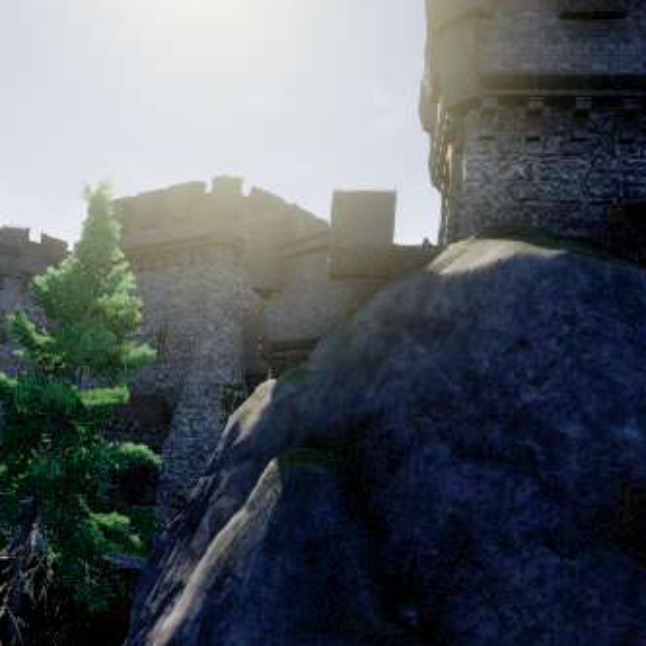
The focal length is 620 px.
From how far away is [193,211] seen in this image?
31052 mm

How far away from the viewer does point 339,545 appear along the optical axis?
875 cm

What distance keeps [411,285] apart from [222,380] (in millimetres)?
18131

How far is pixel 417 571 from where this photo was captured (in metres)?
8.64

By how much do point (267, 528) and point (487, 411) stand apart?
3752 millimetres

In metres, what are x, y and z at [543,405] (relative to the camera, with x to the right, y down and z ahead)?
(3.29, 1.25, 9.19)

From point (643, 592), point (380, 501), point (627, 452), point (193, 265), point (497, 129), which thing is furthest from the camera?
point (193, 265)

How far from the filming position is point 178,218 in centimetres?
3120

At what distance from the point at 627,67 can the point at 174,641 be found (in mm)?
14178

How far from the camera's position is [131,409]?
3124 cm

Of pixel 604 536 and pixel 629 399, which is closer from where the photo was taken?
pixel 604 536

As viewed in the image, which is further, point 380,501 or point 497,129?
point 497,129

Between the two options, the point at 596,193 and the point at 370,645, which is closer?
the point at 370,645

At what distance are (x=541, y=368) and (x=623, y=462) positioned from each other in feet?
5.75

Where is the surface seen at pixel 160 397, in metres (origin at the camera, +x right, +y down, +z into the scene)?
(-8.03, 3.78, 30.72)

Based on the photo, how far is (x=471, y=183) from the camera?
14.1 metres

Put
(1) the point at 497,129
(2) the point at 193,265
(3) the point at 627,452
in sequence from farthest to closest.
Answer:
(2) the point at 193,265, (1) the point at 497,129, (3) the point at 627,452

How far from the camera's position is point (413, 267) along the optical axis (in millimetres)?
13381

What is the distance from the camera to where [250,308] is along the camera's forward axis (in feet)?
103

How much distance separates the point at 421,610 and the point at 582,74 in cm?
1150

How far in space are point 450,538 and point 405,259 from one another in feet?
22.0

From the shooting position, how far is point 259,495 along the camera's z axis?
31.6 feet

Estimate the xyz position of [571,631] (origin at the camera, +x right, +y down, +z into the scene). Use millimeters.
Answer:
(3138, 3910, 7663)
